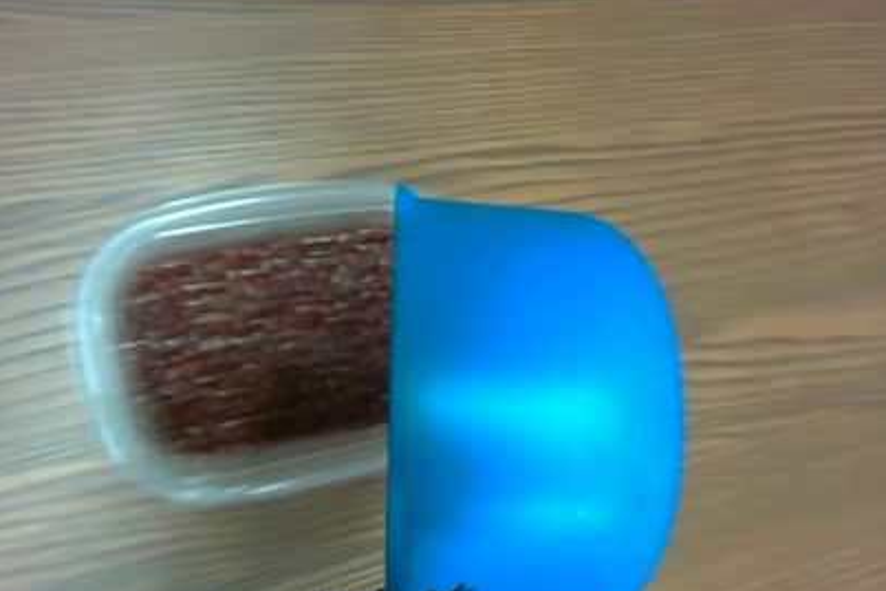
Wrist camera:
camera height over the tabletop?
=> It's 35.5 cm up.
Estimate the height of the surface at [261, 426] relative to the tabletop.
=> It's 2.2 cm up.
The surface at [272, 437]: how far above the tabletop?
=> It's 1.9 cm up.
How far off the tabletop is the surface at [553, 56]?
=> Its height is 0.0 cm.
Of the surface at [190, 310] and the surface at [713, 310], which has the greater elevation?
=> It's the surface at [190, 310].
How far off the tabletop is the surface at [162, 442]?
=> Its height is 3.9 cm.
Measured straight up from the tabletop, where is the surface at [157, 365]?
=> Its height is 3.5 cm.
